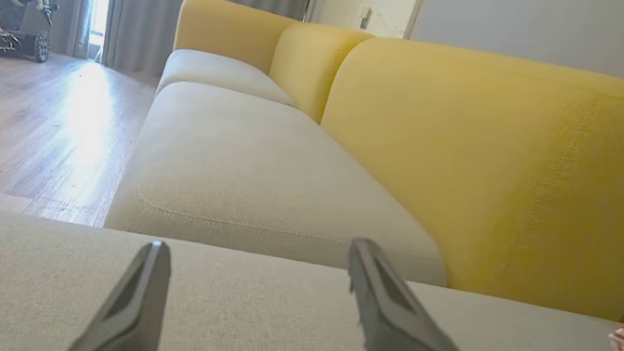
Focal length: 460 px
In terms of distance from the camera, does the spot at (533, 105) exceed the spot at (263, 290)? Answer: Yes.
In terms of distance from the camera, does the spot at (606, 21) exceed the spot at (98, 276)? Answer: Yes.
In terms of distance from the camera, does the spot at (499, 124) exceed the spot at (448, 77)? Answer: No.
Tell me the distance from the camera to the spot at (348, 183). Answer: About 93.1 cm.
